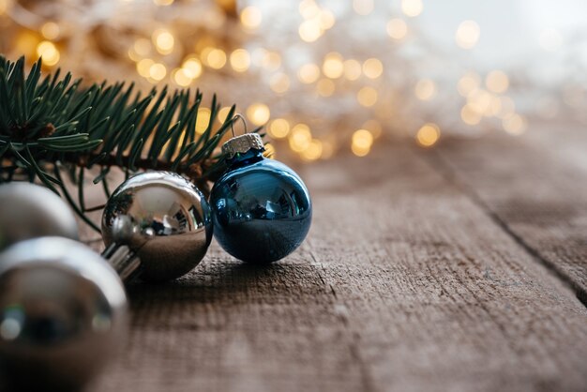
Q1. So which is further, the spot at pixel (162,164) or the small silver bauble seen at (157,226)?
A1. The spot at pixel (162,164), it's more distant.

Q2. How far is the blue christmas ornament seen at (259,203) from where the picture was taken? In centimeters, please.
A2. Approximately 31.0 cm.

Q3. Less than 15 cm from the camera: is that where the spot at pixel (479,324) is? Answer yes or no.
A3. No.

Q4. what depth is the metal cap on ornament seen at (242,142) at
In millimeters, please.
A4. The depth is 317 mm.

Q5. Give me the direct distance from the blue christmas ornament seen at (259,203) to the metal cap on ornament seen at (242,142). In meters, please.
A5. I get 0.020 m.

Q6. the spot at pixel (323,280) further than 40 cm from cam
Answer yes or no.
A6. No.

